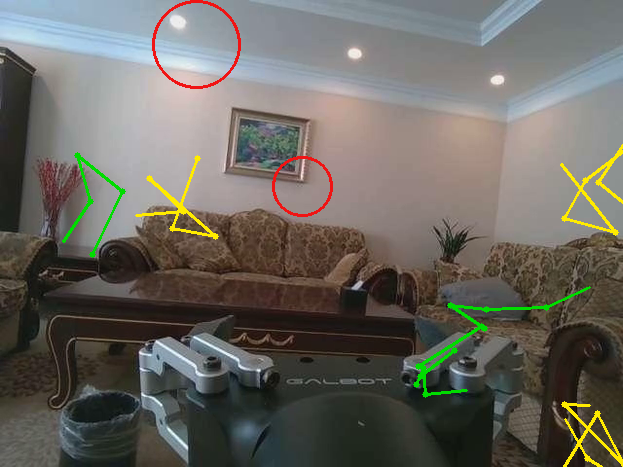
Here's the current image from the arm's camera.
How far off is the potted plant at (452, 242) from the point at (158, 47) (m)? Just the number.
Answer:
3.40
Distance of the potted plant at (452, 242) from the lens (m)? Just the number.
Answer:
3.80
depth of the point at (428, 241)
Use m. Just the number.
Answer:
4.05
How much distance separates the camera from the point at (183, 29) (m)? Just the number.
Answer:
3.31
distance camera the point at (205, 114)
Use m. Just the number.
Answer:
3.68
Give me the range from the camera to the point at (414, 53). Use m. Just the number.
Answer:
3.30
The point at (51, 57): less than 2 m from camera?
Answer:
Nope.
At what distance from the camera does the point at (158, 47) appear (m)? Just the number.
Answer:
3.55
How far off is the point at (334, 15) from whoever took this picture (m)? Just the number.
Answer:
2.86
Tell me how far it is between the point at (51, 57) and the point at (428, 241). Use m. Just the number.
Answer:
4.05
